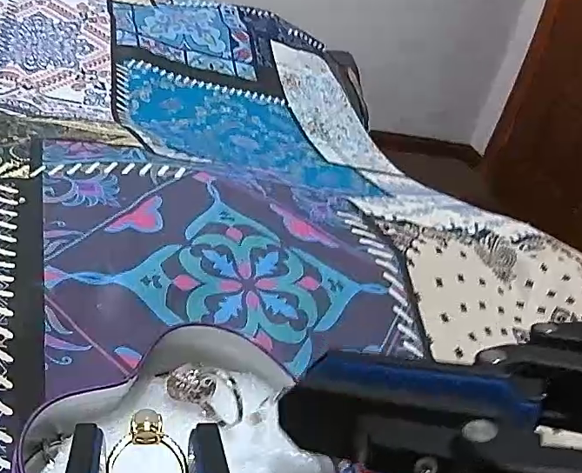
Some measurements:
* **viewer distance to the spot at (502, 253):** 391 mm
* **estimated 3D distance, the spot at (270, 343) to the spot at (541, 384):** 134 mm
* **est. distance the spot at (133, 218) to the spot at (525, 191):** 2123 mm
* **measured distance the spot at (458, 94) to the spot at (71, 317):** 2188 mm
* **camera proximity the spot at (541, 384) vs the spot at (71, 317):** the spot at (541, 384)
* **relative depth the spot at (458, 94) wrt the spot at (133, 218):** 1872 mm
* **range to the spot at (525, 191):** 2080 mm
* **lens-to-spot at (270, 343) distance:** 231 mm
